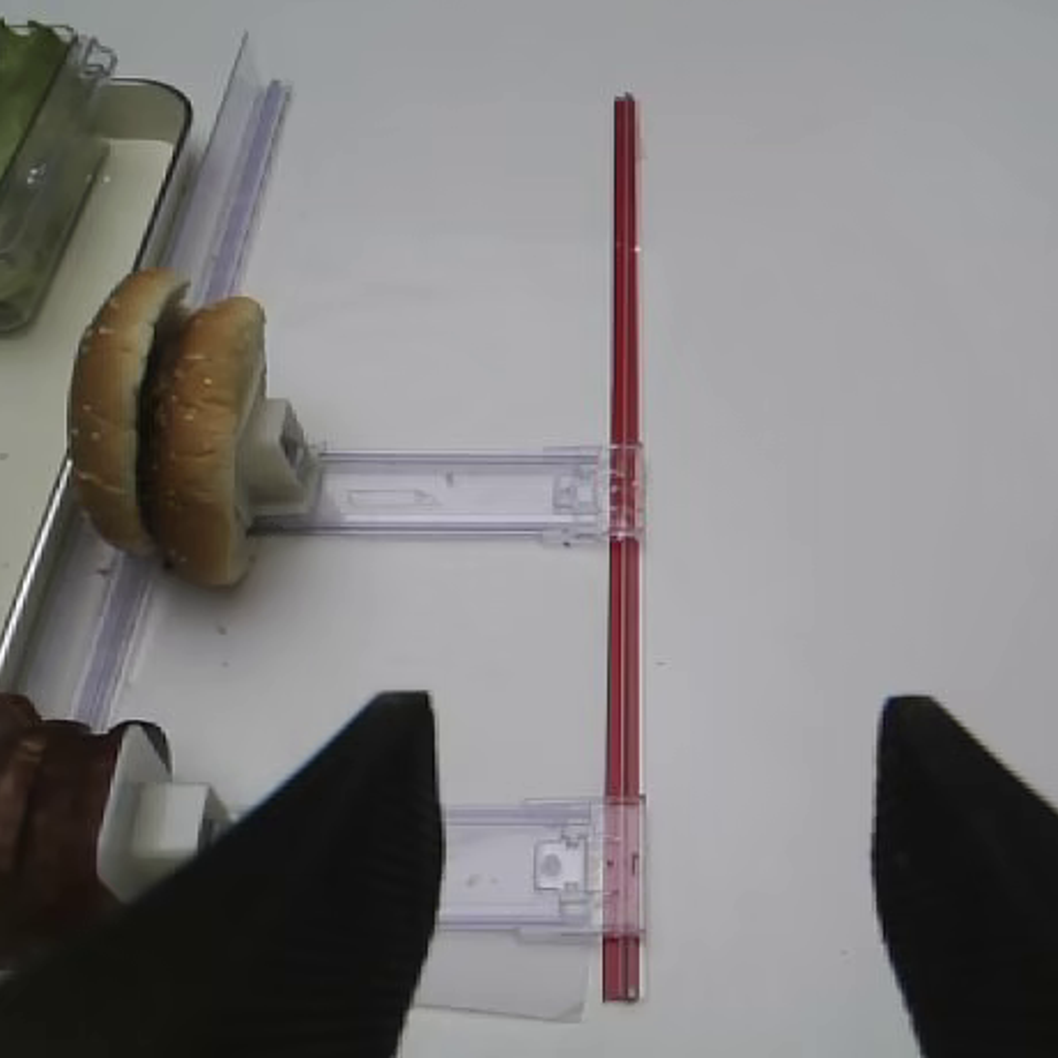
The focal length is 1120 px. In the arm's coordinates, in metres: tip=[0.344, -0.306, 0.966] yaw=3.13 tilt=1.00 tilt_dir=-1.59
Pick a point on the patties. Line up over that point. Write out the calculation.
Patties: at (12, 838)
Going straight down, the gripper lands at: (647, 1046)
Error right in the image ≈ -0.153 m
Error up in the image ≈ 0.036 m
Image right, in the arm's axes = (cos(yaw), sin(yaw)) = (cos(3.13), sin(3.13)) = (-1.000, 0.012)
Image up, in the arm's axes = (-sin(yaw), cos(yaw)) = (-0.012, -1.000)
Move = error right × image right + error up × image up = -0.153 × (-1.000, 0.012) + 0.036 × (-0.012, -1.000) = (0.153, -0.038) m
Target = tip + move = (0.344, -0.306) + (0.153, -0.038) = (0.497, -0.344) m
Length of the move = √(0.153² + (-0.038)²) = 0.158 m
Lined up to begin with (within 0.02 m)? 0.158 ≥ 0.02, so no
